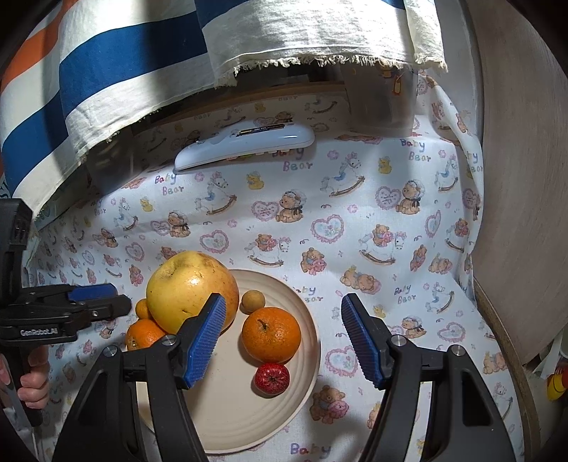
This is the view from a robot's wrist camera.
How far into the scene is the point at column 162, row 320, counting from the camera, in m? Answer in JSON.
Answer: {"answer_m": 0.159}
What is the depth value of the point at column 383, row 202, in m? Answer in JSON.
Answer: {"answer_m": 0.212}
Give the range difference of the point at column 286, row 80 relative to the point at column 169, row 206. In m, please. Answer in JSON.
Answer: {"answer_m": 0.158}
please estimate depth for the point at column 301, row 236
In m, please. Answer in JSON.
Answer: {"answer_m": 0.245}
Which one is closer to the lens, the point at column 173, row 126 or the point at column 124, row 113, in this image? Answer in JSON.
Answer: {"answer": "point at column 124, row 113"}
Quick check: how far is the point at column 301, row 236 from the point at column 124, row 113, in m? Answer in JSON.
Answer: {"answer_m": 0.228}
